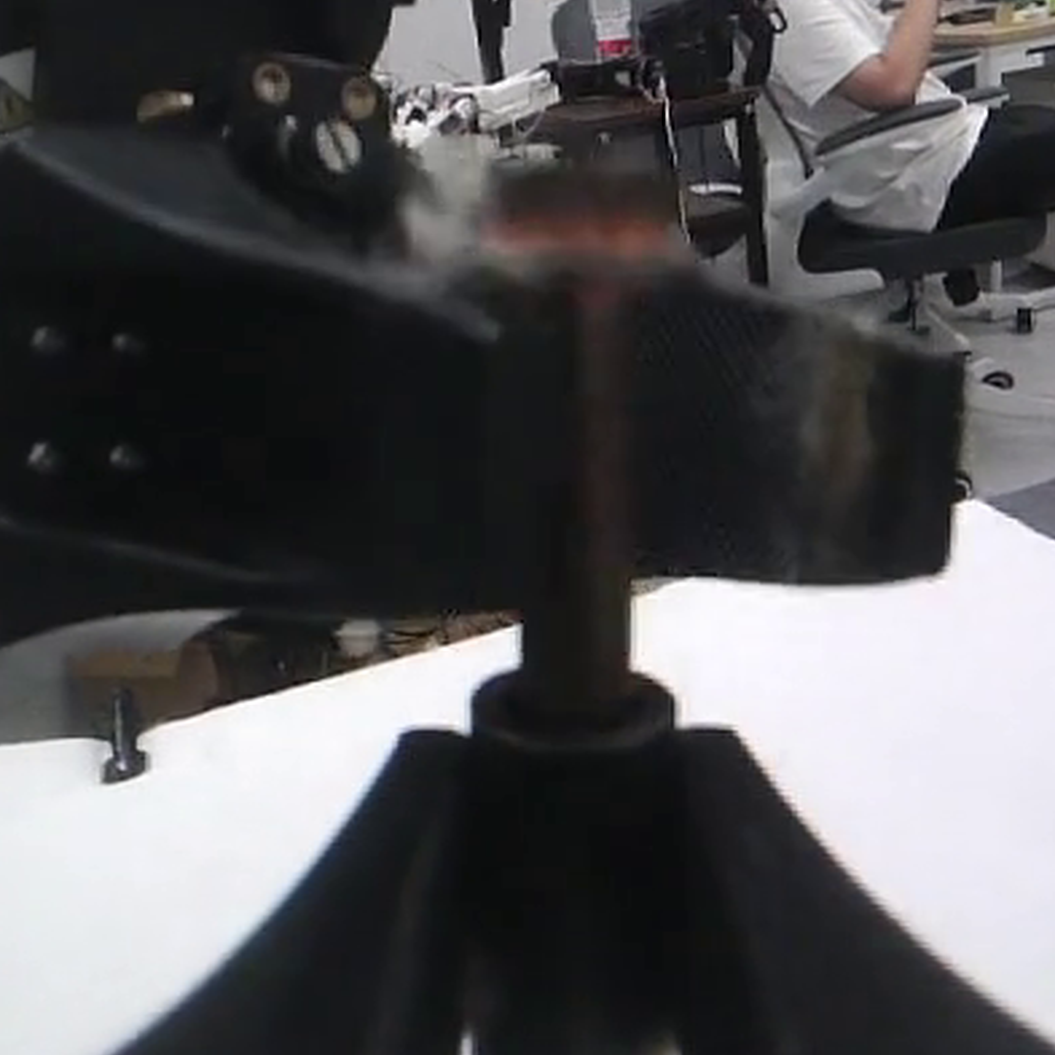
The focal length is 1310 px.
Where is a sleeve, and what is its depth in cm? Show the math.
Location: (825, 46)
Endpoints: (778, 79), (842, 8)
Size in the image = sqrt((842 - 778)^2 + (79 - 8)^2) = 96 px
Physical size ≈ 15.8 cm
Depth = focal length * physical size / size in the image = 1310 * 15.8 / 96 = 215.6 cm
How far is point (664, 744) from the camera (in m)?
0.105
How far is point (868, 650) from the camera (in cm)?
67.3
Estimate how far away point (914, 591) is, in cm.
72.2
